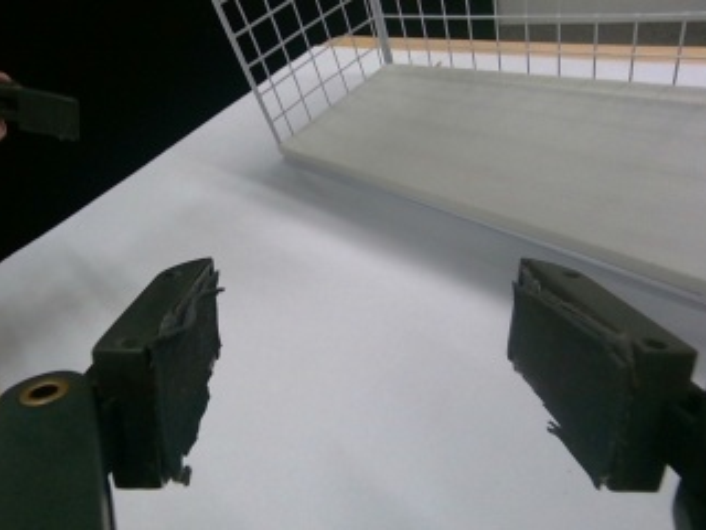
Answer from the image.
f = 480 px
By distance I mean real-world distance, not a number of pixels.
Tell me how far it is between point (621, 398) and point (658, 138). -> 28.1 cm
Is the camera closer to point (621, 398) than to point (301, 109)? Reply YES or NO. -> YES
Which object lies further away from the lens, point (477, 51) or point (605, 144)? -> point (477, 51)
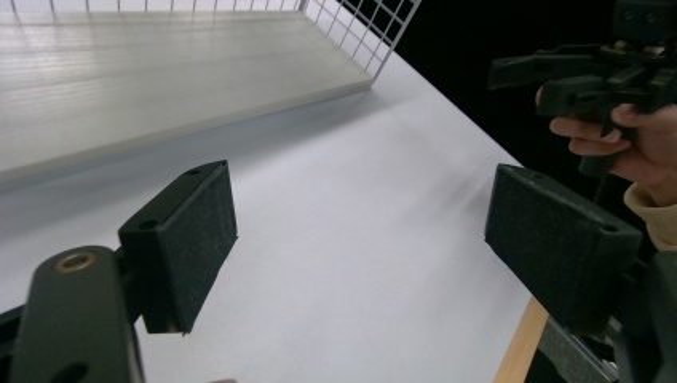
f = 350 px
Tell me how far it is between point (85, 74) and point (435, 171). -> 34.3 cm
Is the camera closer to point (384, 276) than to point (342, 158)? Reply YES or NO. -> YES
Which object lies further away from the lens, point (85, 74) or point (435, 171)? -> point (435, 171)
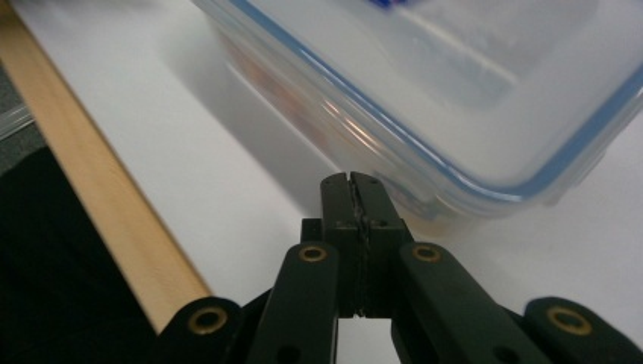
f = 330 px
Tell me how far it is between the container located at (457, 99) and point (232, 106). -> 13.4 cm
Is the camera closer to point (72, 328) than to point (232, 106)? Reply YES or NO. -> NO
